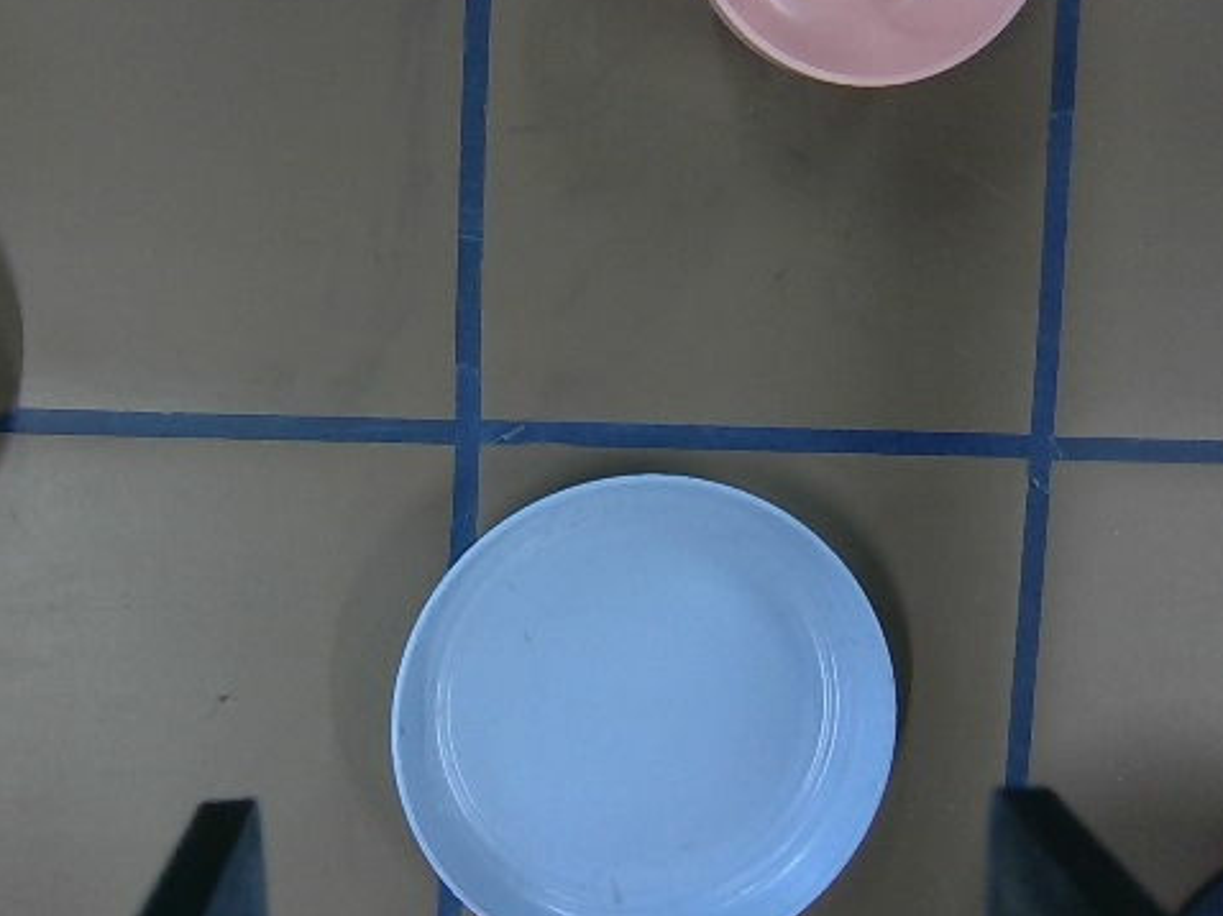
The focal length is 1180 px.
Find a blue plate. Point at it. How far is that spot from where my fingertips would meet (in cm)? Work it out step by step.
Where the fingertips would meet: at (619, 828), depth ≈ 16.0 cm
Blue plate: at (646, 687), depth ≈ 48.9 cm
Ahead = object depth − fingertip depth = 48.9 − 16.0 = 32.9 cm
Right of the fingertips ≈ 3.3 cm
Down from the fingertips ≈ 6.6 cm
Total distance = √(ahead² + right² + down²) = √(32.9² + 3.3² + 6.6²) = 33.7 cm
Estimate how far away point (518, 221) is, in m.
0.475
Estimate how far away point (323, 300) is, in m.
0.471
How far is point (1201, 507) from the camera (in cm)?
50.5
